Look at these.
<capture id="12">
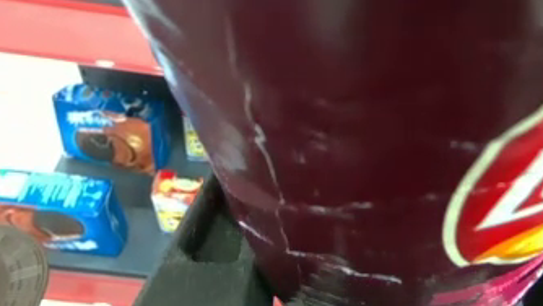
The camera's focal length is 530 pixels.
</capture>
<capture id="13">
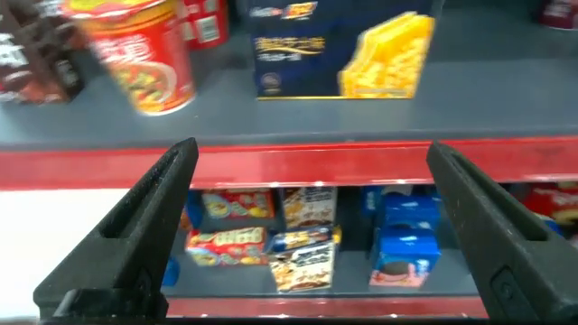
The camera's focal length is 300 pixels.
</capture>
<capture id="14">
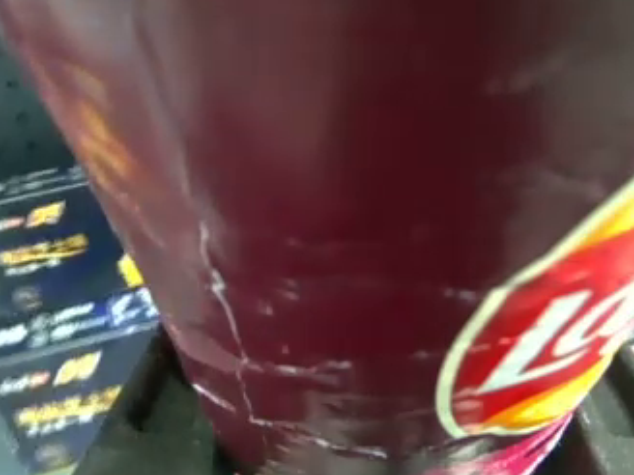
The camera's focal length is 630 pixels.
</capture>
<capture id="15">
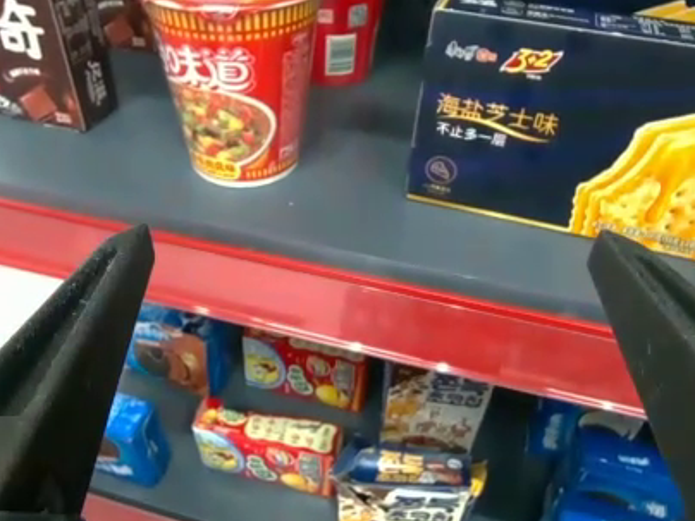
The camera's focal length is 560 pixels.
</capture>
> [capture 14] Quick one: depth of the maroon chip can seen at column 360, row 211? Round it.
Roughly 4 cm from the viewpoint.
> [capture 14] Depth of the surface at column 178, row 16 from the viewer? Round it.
4 cm, roughly.
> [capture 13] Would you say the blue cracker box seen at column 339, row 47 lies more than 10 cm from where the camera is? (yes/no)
yes
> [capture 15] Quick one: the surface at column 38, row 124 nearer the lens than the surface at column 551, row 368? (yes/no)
no
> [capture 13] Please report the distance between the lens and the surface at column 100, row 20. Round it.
23 cm, roughly.
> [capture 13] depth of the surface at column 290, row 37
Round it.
Roughly 26 cm from the viewpoint.
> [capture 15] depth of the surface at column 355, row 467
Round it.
The surface at column 355, row 467 sits about 47 cm away.
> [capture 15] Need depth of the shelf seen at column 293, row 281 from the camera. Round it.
It's about 29 cm away.
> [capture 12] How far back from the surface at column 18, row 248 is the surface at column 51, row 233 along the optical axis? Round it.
36 cm farther.
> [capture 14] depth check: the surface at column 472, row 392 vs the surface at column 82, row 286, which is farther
The surface at column 82, row 286 is the farther one.
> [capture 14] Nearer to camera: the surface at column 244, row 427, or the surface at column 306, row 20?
The surface at column 306, row 20 is closest.
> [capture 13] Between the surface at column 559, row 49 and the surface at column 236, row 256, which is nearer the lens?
Pretty sure it's the surface at column 559, row 49.
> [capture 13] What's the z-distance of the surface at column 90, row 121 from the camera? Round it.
The camera is 30 cm from the surface at column 90, row 121.
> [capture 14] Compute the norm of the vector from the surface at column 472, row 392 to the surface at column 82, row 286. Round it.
Around 45 cm, point to point.
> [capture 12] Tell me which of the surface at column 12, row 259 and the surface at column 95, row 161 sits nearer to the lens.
That would be the surface at column 12, row 259.
